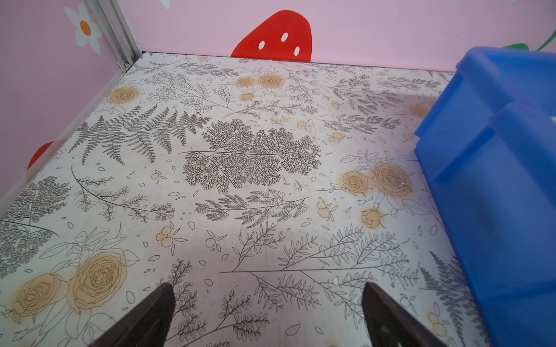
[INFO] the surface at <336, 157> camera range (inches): 8.9
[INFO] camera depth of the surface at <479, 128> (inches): 5.9
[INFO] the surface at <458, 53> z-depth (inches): 14.2
